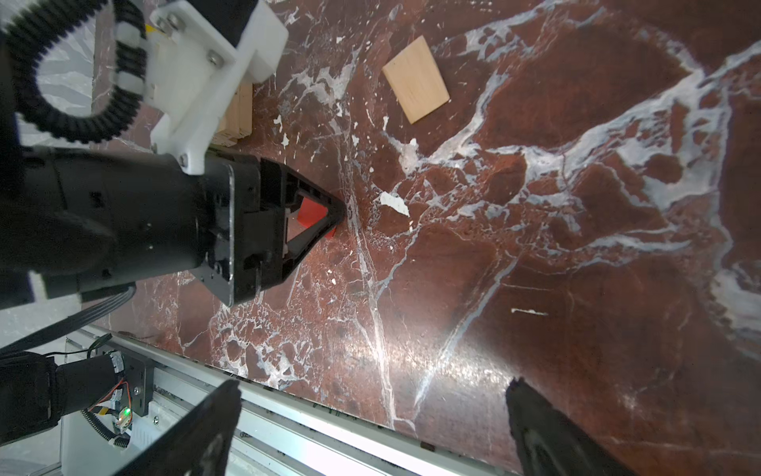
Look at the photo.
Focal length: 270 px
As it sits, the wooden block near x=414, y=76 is 25 mm tall.
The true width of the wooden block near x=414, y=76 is 30 mm.
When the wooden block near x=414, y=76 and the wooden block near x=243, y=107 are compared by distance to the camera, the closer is the wooden block near x=414, y=76.
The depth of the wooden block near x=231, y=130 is 266 mm.
